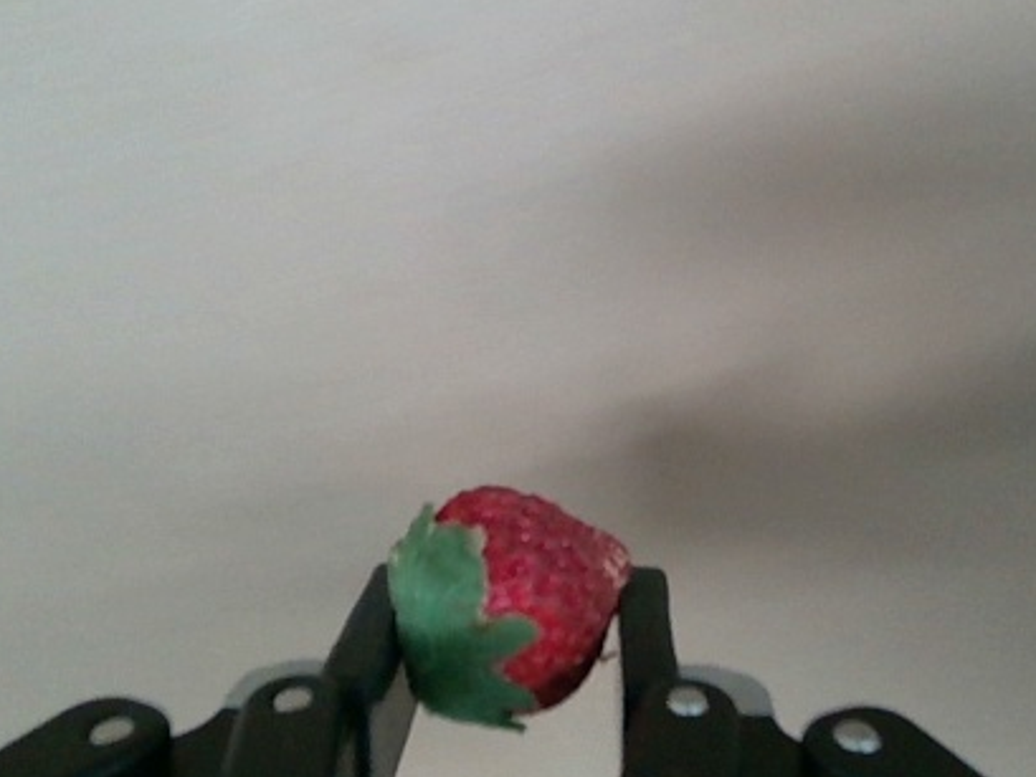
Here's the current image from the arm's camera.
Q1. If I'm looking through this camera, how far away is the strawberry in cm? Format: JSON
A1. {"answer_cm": 13.4}

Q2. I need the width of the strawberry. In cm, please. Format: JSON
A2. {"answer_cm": 3.3}

